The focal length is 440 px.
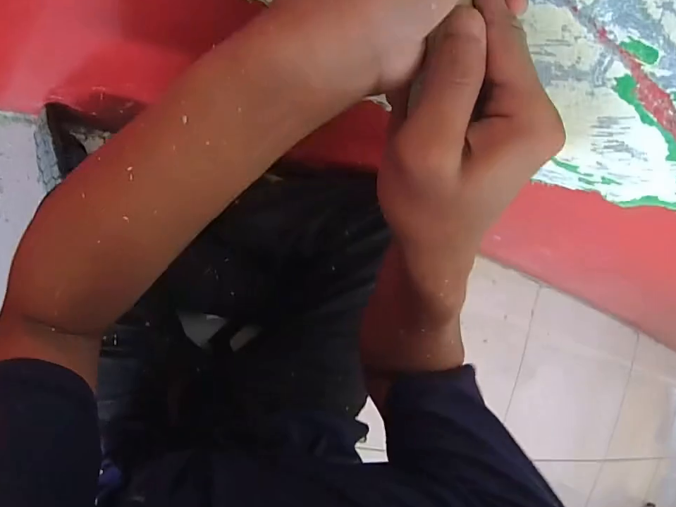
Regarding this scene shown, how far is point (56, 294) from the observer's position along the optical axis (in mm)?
190

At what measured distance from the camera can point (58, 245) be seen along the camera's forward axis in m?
0.18

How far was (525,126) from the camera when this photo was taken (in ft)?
0.49

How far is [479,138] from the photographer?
0.15 m

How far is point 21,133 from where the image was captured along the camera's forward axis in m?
0.60

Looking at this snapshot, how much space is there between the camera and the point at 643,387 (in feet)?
4.54

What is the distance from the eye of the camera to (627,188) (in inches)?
15.51

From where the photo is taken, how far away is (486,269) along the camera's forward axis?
0.97 m

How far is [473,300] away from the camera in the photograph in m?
0.94

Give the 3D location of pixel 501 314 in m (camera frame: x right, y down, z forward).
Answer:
(0.397, 0.138, 0.991)

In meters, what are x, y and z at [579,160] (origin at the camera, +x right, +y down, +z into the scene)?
(0.249, -0.100, 0.389)

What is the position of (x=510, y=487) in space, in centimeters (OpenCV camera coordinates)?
(11.4, 14.3, 23.1)
